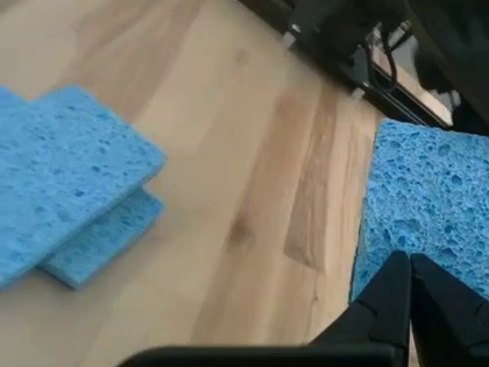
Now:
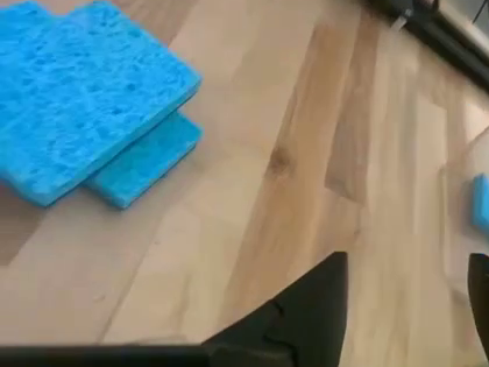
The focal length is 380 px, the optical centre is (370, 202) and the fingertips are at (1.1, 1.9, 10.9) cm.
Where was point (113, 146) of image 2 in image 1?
[71, 229]
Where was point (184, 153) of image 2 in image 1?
[144, 229]
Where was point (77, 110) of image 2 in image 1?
[38, 194]
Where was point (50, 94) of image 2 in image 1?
[12, 180]
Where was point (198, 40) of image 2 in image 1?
[166, 114]
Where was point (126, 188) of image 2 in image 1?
[81, 268]
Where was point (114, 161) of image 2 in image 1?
[72, 242]
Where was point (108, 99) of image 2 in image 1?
[71, 182]
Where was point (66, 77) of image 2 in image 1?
[30, 162]
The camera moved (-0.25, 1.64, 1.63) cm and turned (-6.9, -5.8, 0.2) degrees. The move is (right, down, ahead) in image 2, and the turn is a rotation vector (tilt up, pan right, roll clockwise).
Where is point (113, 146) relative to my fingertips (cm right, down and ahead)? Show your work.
In image 1: (71, 229)
Lens distortion: small
With the camera's turn undone = (71, 229) rotated by (6.9, 5.8, -0.2) degrees = (129, 184)
Disparity in y = 184 - 146 = 38 px
Pixels from centre = 184 - 202 = -18 px
Depth = (focal length * move down - pixels from centre * move ahead) / disparity = (380 * 1.64 - (-18) * 1.63) / 38 = (623.2 - (-29.34)) / 38 = 652.54 / 38 = 17.2 cm
Right of the camera ≈ -11.8 cm
Down from the camera ≈ -2.6 cm
From the fingertips = (right, down, depth) - fingertips = (-11.8, -2.6, 17.2) - (1.1, 1.9, 10.9) = (-12.9, -4.5, 6.3) cm
Between the fingers? no
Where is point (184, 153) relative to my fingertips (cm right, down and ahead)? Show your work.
In image 1: (144, 229)
Lens distortion: small
With the camera's turn undone = (144, 229) rotated by (6.9, 5.8, -0.2) degrees = (194, 184)
Disparity in y = 184 - 153 = 31 px
Pixels from centre = 184 - 202 = -18 px
Depth = (focal length * move down - pixels from centre * move ahead) / disparity = (380 * 1.64 - (-18) * 1.63) / 31 = (623.2 - (-29.34)) / 31 = 652.54 / 31 = 21.0 cm
Right of the camera ≈ -10.4 cm
Down from the camera ≈ -2.8 cm
From the fingertips = (right, down, depth) - fingertips = (-10.4, -2.8, 21.0) - (1.1, 1.9, 10.9) = (-11.5, -4.7, 10.1) cm
Between the fingers? no
